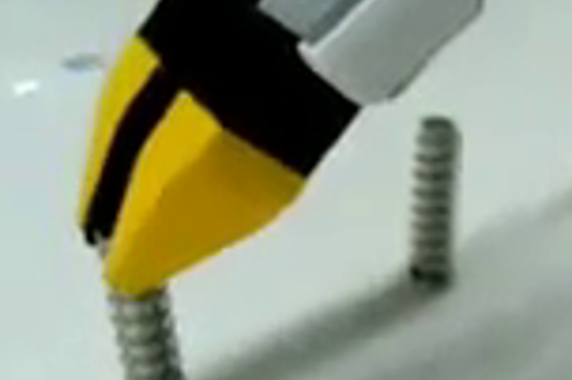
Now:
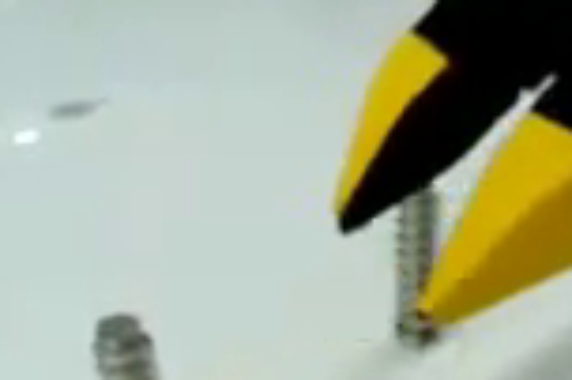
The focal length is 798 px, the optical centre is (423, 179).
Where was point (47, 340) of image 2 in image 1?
[48, 272]
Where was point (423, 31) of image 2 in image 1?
moved
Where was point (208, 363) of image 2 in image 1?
[210, 298]
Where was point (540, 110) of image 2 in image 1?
moved
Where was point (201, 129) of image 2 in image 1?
hidden
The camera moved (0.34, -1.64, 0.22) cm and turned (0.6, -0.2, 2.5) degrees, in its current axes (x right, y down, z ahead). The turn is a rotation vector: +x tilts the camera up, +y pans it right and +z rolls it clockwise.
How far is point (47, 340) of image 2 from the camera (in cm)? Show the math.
Same point in image 1: (48, 272)
Lens distortion: too large to triangulate
Depth by eye ≈ 26.8 cm
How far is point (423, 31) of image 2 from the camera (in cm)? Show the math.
Same point in image 1: it moved, so can't triangulate
Depth by eye ≈ 19.1 cm
